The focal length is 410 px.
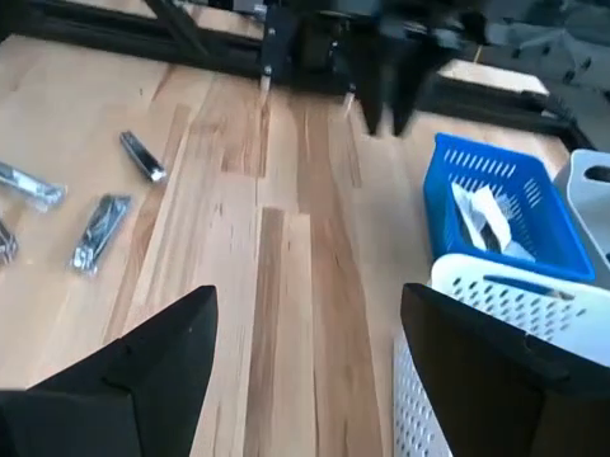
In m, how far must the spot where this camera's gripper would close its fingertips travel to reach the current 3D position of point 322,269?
0.235

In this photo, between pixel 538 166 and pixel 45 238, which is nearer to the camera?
pixel 45 238

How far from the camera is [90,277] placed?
11.32 inches

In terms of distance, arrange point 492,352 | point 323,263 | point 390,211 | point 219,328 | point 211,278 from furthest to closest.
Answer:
point 390,211
point 323,263
point 211,278
point 219,328
point 492,352

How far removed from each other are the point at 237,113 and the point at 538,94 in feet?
1.497

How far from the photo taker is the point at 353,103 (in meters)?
0.532

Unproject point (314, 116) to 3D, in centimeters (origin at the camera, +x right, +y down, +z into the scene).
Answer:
(1.1, -13.4, 49.1)

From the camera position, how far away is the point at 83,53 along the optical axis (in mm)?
467

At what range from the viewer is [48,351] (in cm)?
24.7

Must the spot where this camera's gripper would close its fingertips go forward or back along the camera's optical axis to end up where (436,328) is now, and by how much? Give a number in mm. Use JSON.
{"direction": "back", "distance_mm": 20}

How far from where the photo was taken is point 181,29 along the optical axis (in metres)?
0.467

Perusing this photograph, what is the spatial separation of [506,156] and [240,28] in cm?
40.3

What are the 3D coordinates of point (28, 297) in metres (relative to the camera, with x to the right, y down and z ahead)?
(-0.188, 0.047, 0.266)

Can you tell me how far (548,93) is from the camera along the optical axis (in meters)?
0.646

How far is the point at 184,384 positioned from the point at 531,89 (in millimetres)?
724

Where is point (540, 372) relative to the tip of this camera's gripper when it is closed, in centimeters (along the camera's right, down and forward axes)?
(3.2, 0.3, -4.6)

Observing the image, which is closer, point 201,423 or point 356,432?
point 201,423

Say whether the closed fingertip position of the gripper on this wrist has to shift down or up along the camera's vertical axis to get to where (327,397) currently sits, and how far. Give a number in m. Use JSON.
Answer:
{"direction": "down", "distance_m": 0.094}

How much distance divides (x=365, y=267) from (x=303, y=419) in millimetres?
141

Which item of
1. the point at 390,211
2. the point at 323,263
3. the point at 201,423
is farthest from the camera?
the point at 390,211

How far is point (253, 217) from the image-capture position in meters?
0.364

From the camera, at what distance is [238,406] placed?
0.256m

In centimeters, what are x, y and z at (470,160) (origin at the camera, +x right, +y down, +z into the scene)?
(16.8, -6.9, 43.0)

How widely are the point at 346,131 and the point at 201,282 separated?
0.268 m

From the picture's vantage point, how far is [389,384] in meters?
0.292

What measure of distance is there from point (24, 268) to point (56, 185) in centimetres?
8.3

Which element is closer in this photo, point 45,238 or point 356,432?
point 356,432
